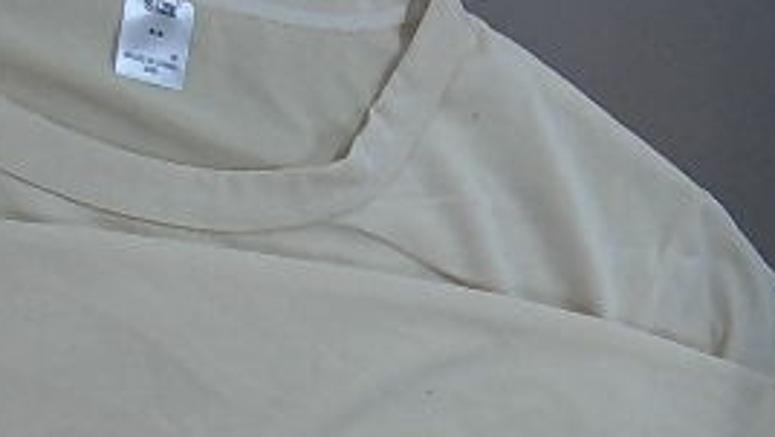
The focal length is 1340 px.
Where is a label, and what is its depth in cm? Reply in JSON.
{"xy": [160, 21], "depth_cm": 38.0}
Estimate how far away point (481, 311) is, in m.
0.427
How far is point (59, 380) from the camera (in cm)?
35.7
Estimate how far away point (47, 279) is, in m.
0.357
